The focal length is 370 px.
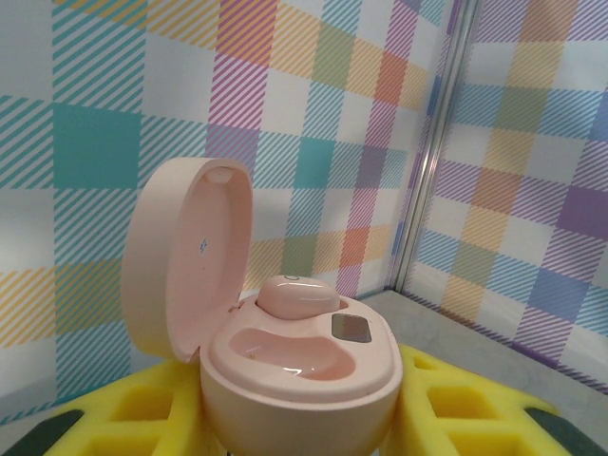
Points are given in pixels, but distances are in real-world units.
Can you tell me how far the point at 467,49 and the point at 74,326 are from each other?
3.020 ft

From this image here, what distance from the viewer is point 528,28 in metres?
0.76

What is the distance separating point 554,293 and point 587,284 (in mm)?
60

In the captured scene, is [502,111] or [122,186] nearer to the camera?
[122,186]

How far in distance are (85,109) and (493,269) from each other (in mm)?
836

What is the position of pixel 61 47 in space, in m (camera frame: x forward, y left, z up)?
(0.359, 0.231, 0.176)

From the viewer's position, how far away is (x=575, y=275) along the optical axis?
73.5 cm

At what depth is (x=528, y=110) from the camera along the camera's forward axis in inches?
30.33

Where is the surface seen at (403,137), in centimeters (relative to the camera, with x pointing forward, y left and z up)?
(83.0, -23.3, 20.5)

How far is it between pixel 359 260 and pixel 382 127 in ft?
0.98

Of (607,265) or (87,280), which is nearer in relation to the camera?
(87,280)

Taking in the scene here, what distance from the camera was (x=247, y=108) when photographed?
52.6cm

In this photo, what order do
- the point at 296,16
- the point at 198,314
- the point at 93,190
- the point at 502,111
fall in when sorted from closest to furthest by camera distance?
the point at 198,314
the point at 93,190
the point at 296,16
the point at 502,111

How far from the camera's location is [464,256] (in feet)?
2.91

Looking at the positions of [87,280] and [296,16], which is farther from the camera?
[296,16]

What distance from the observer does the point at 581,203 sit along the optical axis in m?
0.72

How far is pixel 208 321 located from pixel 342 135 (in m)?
0.64

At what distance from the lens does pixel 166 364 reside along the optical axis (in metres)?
0.07

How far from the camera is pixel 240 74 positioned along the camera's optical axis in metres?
0.50

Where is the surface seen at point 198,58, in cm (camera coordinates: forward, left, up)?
(45.5, 12.3, 21.0)

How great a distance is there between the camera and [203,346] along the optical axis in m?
0.07

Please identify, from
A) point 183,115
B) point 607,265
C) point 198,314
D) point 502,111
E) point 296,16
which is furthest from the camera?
point 502,111

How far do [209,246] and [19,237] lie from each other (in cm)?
39.7
